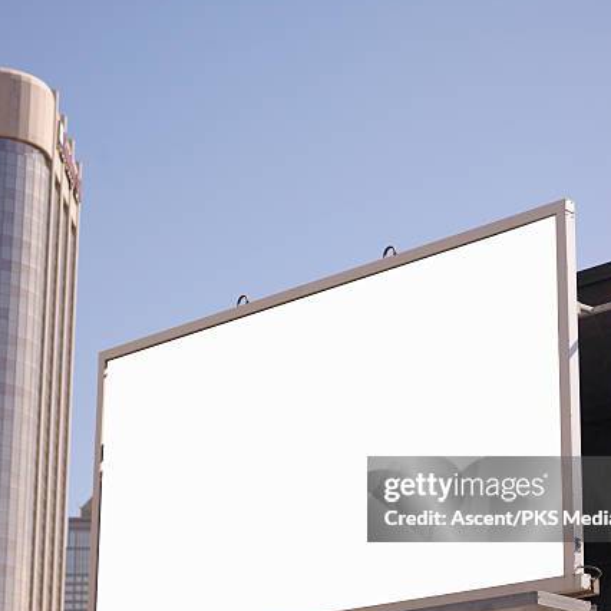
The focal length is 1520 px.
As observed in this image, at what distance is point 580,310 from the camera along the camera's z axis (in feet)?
32.7

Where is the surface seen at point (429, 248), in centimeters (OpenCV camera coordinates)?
(85, -39, 1044)

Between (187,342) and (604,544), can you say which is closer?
(604,544)

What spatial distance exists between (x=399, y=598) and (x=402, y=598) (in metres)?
0.03

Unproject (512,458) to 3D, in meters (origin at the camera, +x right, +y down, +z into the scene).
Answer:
(1.29, 0.95, 9.46)

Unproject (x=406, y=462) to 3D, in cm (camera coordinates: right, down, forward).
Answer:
(68, 105, 1016)

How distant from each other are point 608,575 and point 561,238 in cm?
215

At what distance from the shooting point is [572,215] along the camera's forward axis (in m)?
9.67

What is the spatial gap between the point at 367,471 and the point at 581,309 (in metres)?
1.84

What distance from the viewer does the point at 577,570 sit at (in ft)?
29.1

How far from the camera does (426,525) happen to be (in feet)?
32.2

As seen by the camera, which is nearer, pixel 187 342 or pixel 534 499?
pixel 534 499

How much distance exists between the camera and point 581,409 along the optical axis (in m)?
10.1

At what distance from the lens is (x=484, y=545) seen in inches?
370

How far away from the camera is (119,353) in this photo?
42.1 feet

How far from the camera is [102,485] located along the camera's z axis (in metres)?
12.5

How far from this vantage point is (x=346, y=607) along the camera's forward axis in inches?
400

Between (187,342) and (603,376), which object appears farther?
(187,342)

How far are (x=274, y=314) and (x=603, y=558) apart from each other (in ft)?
10.7

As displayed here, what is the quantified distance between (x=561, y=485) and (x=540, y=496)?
157mm

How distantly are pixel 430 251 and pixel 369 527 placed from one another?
6.30 feet
